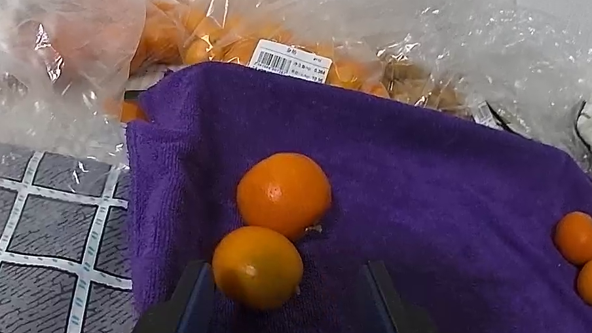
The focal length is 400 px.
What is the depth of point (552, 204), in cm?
28.3
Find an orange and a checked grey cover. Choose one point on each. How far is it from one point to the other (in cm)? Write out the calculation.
Orange: at (286, 193), depth: about 16.7 cm
Checked grey cover: at (17, 267), depth: about 13.5 cm
Gap across the image: about 11.5 cm
Depth gap = 16.7 - 13.5 = 3.2 cm
Straight-line distance = sqrt(gap across the image^2 + depth gap^2) = sqrt(11.5^2 + 3.2^2) = 11.9 cm
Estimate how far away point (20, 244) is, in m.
0.144
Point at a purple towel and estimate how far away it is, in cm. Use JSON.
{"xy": [461, 205], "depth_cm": 25.5}
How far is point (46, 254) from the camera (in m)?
0.145
